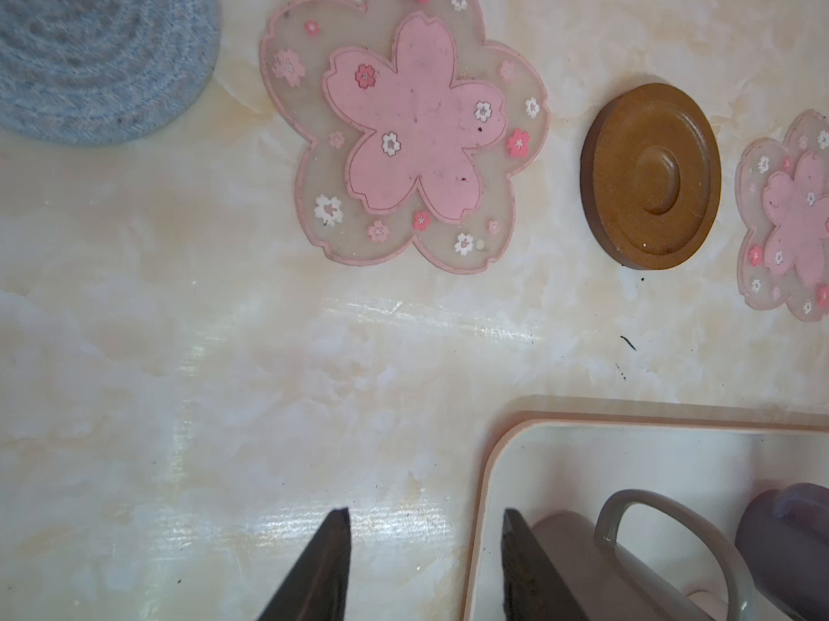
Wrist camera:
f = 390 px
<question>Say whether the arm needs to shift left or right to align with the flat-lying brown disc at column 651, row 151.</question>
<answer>right</answer>
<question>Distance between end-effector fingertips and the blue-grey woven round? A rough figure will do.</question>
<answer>21 cm</answer>
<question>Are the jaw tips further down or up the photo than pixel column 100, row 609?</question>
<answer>up</answer>
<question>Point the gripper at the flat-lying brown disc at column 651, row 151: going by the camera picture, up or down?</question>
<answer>up</answer>
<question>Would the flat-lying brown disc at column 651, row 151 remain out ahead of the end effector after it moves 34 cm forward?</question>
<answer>no</answer>
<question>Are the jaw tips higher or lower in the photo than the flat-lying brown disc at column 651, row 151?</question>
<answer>lower</answer>
